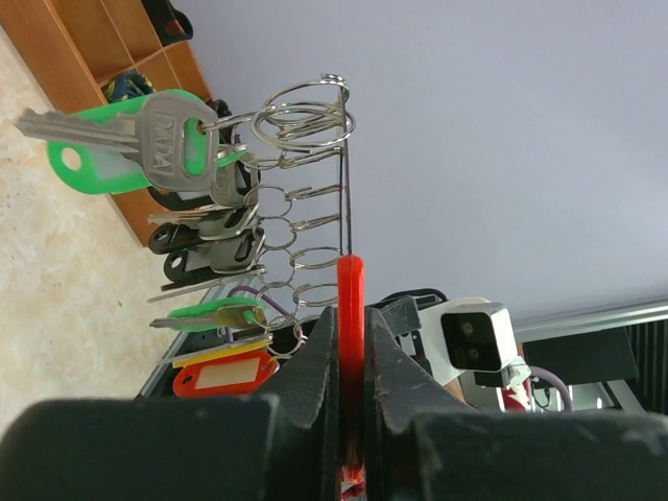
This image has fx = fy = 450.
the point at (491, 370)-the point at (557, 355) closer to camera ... The point at (491, 370).
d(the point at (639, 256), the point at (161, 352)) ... 76.9 cm.
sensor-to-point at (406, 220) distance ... 76.3 cm.
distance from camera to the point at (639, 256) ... 75.3 cm.
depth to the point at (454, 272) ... 80.1 cm.
